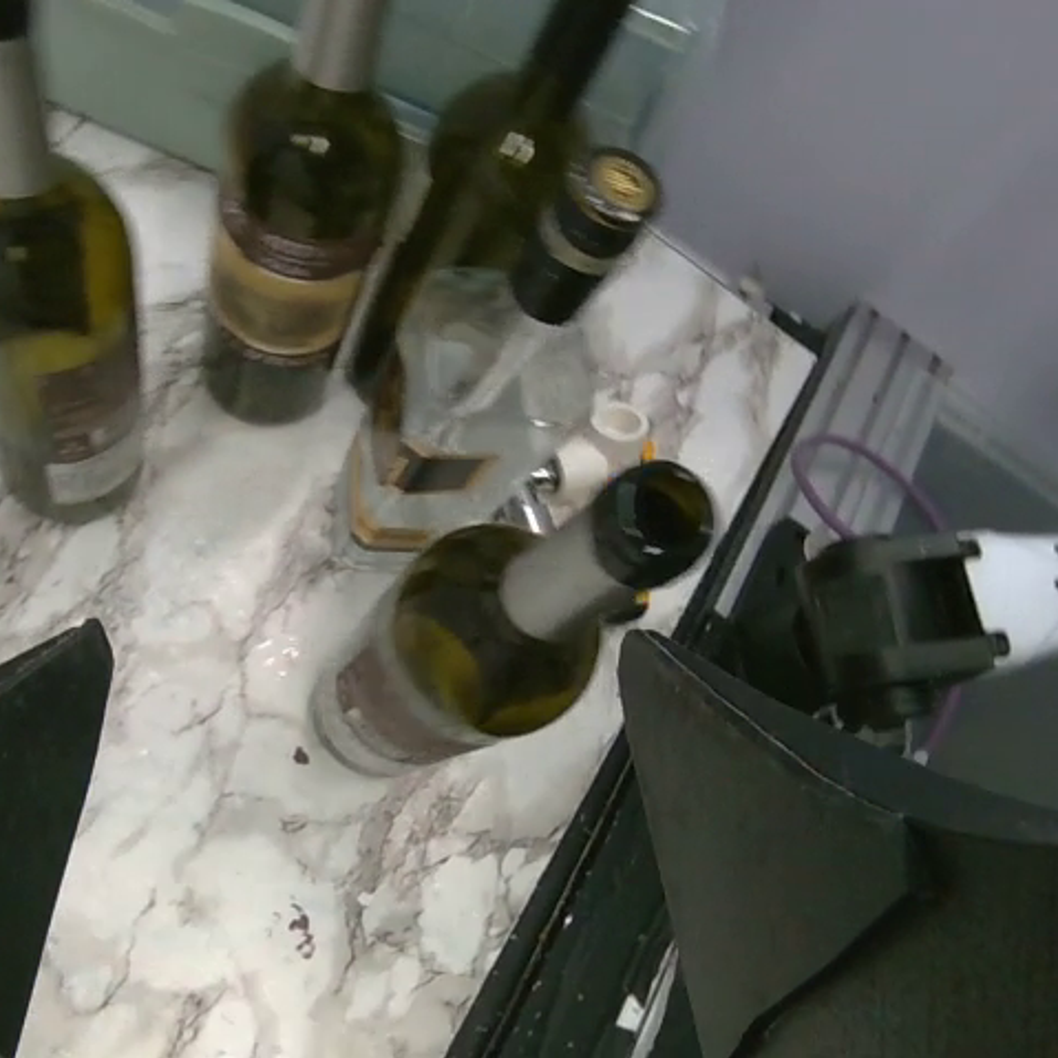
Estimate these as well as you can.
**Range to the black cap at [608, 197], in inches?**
9.6 in

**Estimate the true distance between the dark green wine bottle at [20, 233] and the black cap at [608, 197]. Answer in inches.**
7.0 in

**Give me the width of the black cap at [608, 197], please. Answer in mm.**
25 mm

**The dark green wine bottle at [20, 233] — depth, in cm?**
26.7 cm

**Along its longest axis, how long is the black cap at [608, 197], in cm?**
5.5 cm

